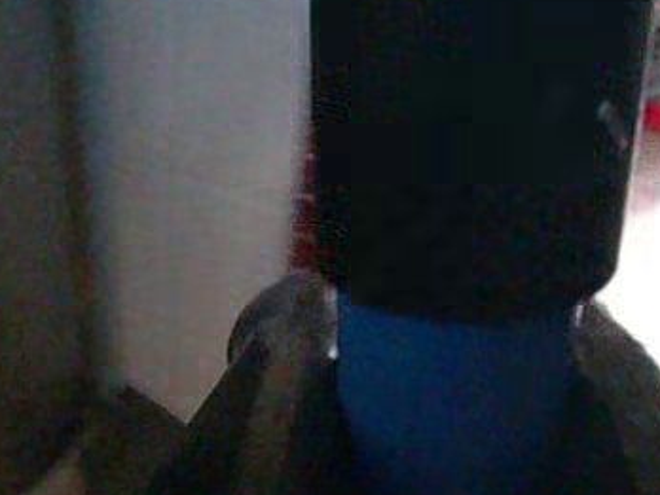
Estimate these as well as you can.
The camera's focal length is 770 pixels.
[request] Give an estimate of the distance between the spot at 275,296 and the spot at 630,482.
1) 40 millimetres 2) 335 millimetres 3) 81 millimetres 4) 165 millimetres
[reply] 1) 40 millimetres
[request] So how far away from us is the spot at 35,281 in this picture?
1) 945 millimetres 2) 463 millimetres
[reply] 1) 945 millimetres
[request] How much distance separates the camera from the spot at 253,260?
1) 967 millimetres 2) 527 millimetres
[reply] 1) 967 millimetres
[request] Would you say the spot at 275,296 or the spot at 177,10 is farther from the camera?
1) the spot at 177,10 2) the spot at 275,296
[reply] 1) the spot at 177,10
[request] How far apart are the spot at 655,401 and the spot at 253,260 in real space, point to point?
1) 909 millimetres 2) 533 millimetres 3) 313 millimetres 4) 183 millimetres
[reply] 1) 909 millimetres
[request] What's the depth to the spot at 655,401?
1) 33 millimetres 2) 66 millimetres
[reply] 2) 66 millimetres
